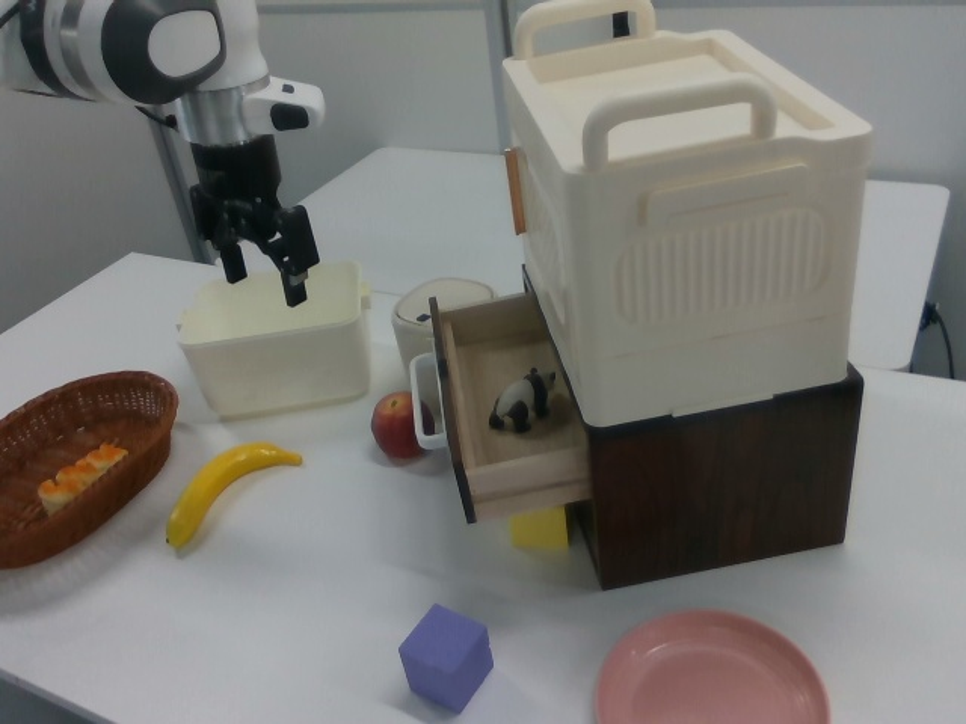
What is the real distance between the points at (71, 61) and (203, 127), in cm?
12.5
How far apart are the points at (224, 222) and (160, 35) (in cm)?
22.6
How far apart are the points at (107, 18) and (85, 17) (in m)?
0.02
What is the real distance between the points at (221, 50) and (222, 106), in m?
0.06
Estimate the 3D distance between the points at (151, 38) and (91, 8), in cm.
4.6
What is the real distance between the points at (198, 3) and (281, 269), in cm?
25.1
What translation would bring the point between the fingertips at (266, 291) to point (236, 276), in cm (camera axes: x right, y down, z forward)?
-3.6, -1.7, 1.9
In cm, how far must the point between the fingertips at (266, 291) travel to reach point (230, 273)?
4.6
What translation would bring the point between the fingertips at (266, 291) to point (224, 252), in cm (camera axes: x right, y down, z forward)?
-4.3, -4.0, 0.0
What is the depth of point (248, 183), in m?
0.83
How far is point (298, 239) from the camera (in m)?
0.85
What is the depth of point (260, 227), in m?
0.86
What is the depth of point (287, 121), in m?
0.81
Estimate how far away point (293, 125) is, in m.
0.81
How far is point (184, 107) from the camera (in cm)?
78.7
